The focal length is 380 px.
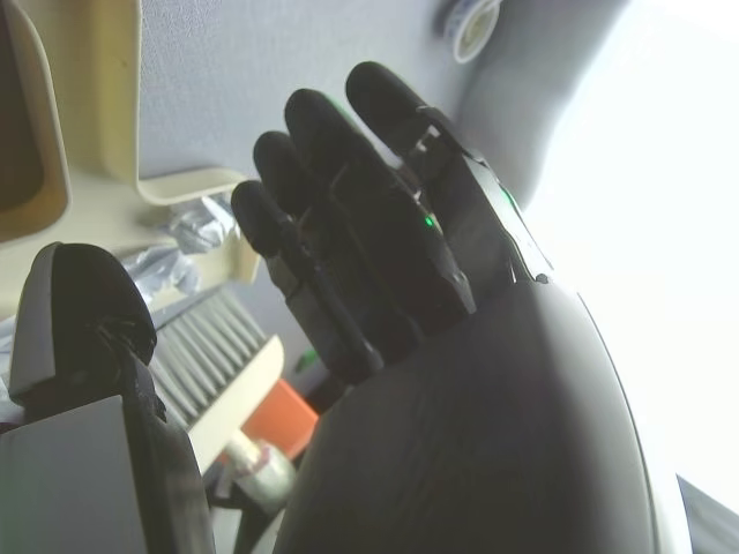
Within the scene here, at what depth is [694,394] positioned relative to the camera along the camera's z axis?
1.615 ft

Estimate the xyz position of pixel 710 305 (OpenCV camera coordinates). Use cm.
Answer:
(33.4, 1.1, 39.8)

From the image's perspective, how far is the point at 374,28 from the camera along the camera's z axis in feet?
0.694

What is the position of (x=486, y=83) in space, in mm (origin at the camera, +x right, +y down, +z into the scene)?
(84, -196, 351)

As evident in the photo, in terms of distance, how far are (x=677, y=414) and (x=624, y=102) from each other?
460 mm

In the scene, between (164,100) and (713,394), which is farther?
(713,394)

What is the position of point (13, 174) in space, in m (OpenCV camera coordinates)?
(-0.130, -0.041, 0.125)

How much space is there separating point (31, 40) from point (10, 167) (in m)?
0.043

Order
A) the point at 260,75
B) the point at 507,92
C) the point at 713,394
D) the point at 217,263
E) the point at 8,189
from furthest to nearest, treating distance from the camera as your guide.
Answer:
the point at 713,394
the point at 507,92
the point at 217,263
the point at 260,75
the point at 8,189

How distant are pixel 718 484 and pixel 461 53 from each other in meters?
0.659

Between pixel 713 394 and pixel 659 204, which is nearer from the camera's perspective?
pixel 659 204

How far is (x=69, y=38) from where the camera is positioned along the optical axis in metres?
0.113

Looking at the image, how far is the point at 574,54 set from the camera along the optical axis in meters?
0.296

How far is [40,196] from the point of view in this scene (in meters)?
0.136

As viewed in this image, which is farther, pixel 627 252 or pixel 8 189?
pixel 627 252

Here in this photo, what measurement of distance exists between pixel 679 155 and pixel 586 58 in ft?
0.377

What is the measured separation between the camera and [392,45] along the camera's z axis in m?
0.234

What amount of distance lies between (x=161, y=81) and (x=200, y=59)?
1.8 centimetres

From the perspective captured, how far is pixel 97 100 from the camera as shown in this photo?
13.0cm

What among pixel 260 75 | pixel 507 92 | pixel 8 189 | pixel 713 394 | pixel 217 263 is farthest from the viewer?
pixel 713 394

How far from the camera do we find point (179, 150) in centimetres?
16.8

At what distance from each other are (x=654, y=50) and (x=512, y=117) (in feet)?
0.388

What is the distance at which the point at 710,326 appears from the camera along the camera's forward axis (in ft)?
1.356
